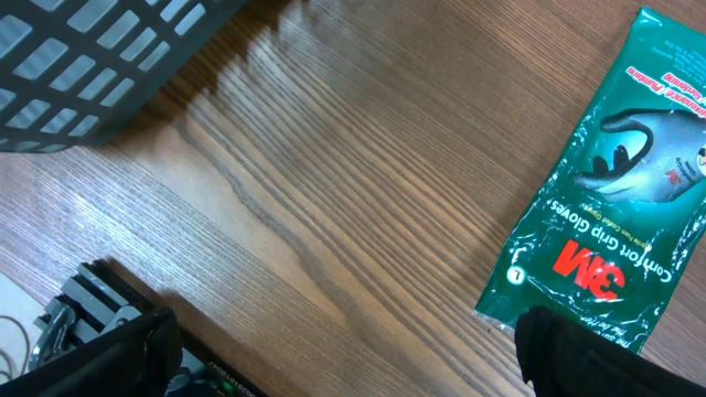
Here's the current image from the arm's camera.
Looking at this photo, what's the depth of the spot at pixel (637, 184)? Measure in cm.

28.8

is the spot at pixel (105, 141) further away than 58 cm from cam

no

What distance is the spot at pixel (407, 90) from the camera at? Measure in cm.

30.4

Distance of the spot at pixel (232, 222) relative to the spot at pixel (407, 90)? Measure in cm.

18.5

The spot at pixel (607, 111) is how far from the camera? Measure in cm.

29.2

Please estimate how far the spot at pixel (607, 111) lies from the spot at pixel (105, 141). Measure in cm.

41.5

Camera distance of the spot at pixel (232, 222)? Measure in cm.

30.0

